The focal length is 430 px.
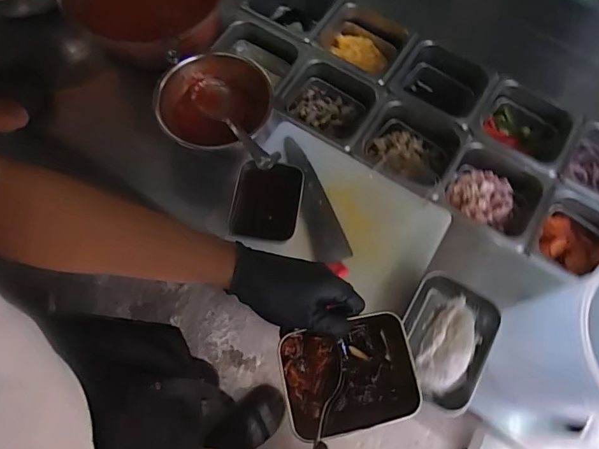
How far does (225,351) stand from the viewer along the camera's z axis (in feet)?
4.614

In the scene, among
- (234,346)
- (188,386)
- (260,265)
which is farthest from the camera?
(234,346)

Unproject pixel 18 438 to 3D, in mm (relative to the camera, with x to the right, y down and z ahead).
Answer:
(-207, 158, 333)

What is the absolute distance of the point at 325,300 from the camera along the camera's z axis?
436 mm

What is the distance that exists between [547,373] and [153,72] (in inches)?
31.02

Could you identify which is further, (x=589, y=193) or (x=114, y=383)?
(x=589, y=193)

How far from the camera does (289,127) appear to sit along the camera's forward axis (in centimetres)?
76.8

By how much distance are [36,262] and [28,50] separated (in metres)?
0.607

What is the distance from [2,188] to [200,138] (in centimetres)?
36.2

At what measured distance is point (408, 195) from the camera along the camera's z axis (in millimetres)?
746

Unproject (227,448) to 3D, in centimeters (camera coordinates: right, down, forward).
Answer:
(-20.1, 62.4, 124.3)

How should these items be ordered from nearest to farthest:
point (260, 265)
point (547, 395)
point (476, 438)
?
1. point (260, 265)
2. point (547, 395)
3. point (476, 438)

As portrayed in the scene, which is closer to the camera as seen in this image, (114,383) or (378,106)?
(114,383)

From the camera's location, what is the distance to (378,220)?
77.6 cm

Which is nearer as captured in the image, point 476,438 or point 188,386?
point 188,386

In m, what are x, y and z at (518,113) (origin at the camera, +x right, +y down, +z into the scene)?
(0.448, -0.228, 0.860)

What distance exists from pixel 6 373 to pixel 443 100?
89.5cm

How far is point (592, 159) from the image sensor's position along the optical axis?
0.839m

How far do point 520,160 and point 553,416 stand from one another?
0.425m

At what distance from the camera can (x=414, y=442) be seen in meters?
1.324

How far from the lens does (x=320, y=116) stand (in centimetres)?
83.8

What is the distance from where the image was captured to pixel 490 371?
63.3 cm

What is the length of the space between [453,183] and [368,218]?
0.177 m
